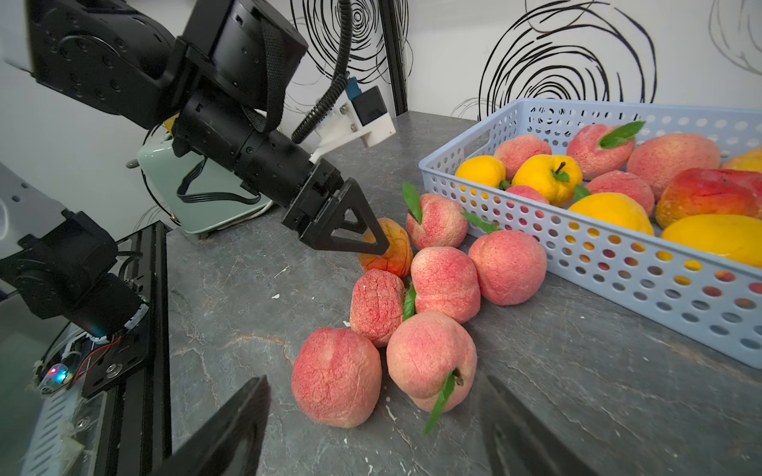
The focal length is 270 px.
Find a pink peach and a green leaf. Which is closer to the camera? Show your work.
Pink peach: pixel (443, 270), depth: about 23.8 cm
Green leaf: pixel (620, 136), depth: about 32.6 cm
Depths: 23.8 < 32.6
Closer: pink peach
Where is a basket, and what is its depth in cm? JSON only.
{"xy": [607, 248], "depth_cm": 22.7}
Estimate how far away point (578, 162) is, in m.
0.36
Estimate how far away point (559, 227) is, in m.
0.25
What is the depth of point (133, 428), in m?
0.26
